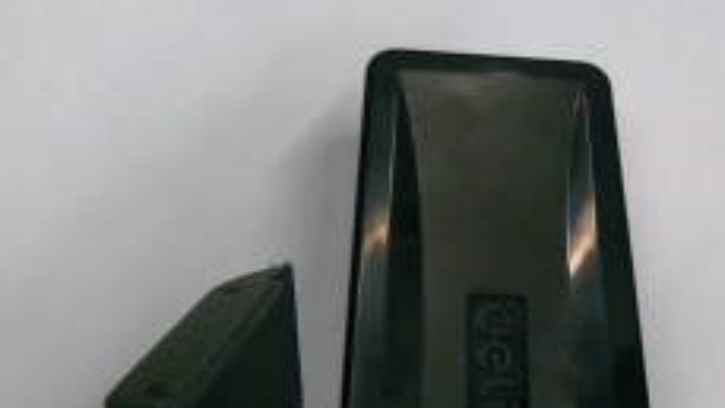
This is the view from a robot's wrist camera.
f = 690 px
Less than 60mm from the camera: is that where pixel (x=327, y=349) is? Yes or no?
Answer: No.
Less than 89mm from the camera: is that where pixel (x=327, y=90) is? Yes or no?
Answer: No.
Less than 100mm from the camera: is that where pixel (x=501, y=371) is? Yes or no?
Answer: Yes.
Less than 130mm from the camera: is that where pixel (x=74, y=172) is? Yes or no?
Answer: No.
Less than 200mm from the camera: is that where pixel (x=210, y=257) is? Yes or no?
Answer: Yes.
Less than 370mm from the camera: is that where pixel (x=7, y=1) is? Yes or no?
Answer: Yes.
